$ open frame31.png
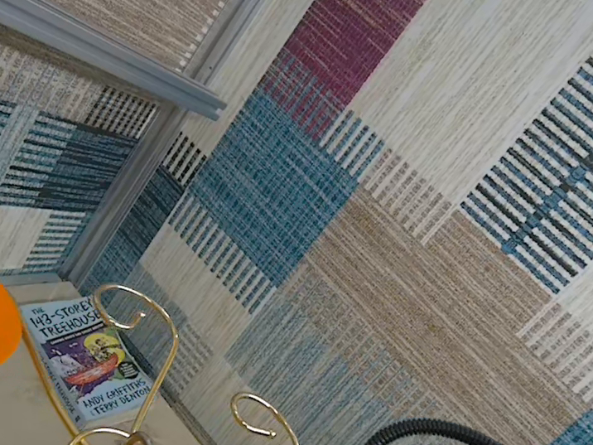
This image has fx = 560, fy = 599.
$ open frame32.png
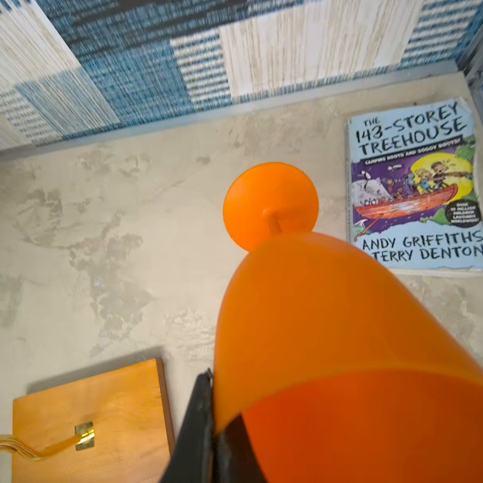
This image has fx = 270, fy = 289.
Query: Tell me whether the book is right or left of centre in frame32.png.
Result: Right.
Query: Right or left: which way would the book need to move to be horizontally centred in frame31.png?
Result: Right.
